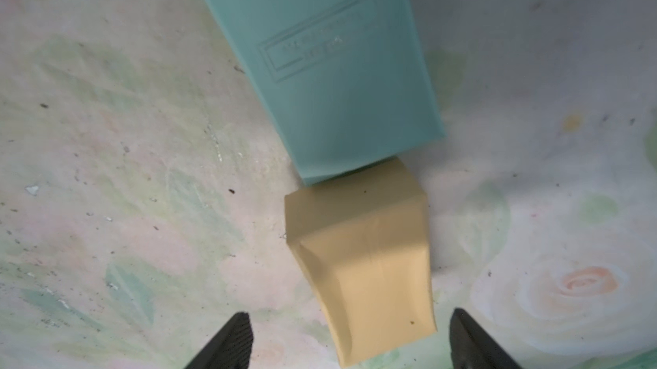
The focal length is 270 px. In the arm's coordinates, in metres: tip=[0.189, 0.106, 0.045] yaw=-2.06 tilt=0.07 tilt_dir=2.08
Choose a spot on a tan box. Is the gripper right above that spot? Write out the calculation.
Tan box: at (356, 219)
Where the gripper would land: (345, 305)
Error right in the image ≈ 0.003 m
Error up in the image ≈ 0.037 m
Image right, in the arm's axes = (cos(yaw), sin(yaw)) = (cos(-2.06), sin(-2.06)) = (-0.470, -0.883)
Image up, in the arm's axes = (-sin(yaw), cos(yaw)) = (0.883, -0.470)
Move = error right · image right + error up · image up = 0.003 · (-0.470, -0.883) + 0.037 · (0.883, -0.470) = (0.031, -0.020) m
Target = tip + move = (0.189, 0.106) + (0.031, -0.020) = (0.220, 0.086) m
Distance to move = √(0.031² + (-0.020)²) = 0.037 m
Lined up (within 0.02 m)? 0.037 ≥ 0.02, so no
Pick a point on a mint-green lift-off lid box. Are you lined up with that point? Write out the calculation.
Mint-green lift-off lid box: at (359, 67)
Where the gripper would land: (345, 305)
Error right in the image ≈ 0.002 m
Error up in the image ≈ 0.077 m
Image right, in the arm's axes = (cos(yaw), sin(yaw)) = (cos(-2.06), sin(-2.06)) = (-0.470, -0.883)
Image up, in the arm's axes = (-sin(yaw), cos(yaw)) = (0.883, -0.470)
Move = error right · image right + error up · image up = 0.002 · (-0.470, -0.883) + 0.077 · (0.883, -0.470) = (0.067, -0.038) m
Target = tip + move = (0.189, 0.106) + (0.067, -0.038) = (0.256, 0.068) m
Distance to move = √(0.067² + (-0.038)²) = 0.077 m
Lined up (within 0.02 m)? 0.077 ≥ 0.02, so no
